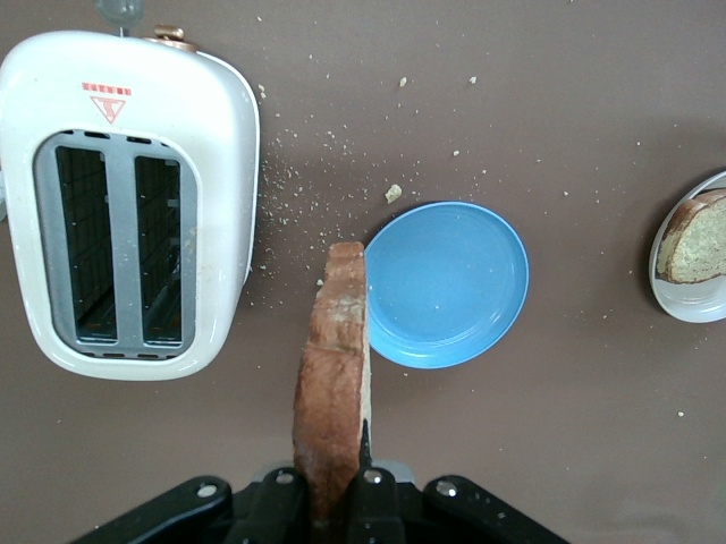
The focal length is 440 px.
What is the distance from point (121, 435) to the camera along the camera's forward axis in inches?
20.22

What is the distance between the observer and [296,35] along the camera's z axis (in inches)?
14.96

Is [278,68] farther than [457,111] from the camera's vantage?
No

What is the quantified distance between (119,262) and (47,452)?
14.95 inches

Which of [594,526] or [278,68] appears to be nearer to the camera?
[278,68]

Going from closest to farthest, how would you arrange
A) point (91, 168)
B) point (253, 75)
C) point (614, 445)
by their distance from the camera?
1. point (91, 168)
2. point (253, 75)
3. point (614, 445)

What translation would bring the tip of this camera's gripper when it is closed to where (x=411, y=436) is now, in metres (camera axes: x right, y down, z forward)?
(0.069, 0.151, 0.420)

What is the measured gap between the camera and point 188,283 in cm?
28.6

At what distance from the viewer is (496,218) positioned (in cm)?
44.8

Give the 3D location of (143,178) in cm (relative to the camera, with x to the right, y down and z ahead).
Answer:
(-13.7, -6.0, 26.9)

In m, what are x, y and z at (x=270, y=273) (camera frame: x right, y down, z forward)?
(-0.101, -0.003, 0.463)

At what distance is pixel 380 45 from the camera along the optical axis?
1.290 feet

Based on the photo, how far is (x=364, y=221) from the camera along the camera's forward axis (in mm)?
456

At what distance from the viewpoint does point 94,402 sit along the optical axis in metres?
0.491

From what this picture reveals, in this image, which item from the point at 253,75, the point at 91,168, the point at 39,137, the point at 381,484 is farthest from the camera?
the point at 253,75

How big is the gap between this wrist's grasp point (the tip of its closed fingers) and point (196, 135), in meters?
0.190

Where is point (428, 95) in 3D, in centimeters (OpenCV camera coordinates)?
(5.8, -17.2, 41.7)

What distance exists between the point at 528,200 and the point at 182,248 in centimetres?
35.7

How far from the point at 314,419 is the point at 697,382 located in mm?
714

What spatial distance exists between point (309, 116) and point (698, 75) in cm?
40.0

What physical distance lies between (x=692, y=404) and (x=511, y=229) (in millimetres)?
446

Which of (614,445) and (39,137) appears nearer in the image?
(39,137)

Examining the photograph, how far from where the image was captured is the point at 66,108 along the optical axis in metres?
0.234

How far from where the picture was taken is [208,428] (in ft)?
1.736

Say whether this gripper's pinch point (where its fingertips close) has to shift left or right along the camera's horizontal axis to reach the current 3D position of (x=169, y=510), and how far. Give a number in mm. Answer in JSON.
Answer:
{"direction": "left", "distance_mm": 36}

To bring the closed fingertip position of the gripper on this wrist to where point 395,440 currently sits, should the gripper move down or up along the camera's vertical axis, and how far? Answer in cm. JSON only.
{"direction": "down", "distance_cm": 15.5}

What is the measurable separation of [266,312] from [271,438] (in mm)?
178
